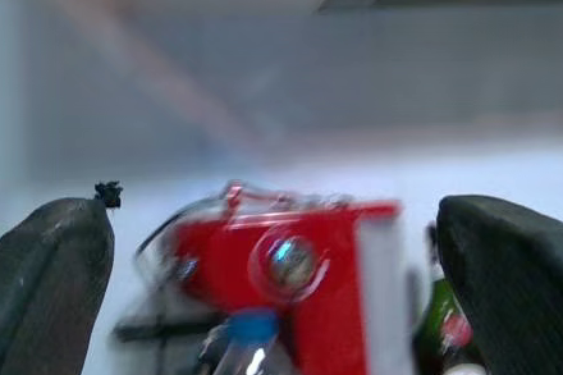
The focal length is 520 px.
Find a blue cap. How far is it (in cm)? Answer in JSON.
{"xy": [255, 325], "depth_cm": 32.4}
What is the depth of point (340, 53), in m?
0.789
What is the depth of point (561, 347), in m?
0.065
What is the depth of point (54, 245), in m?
0.073
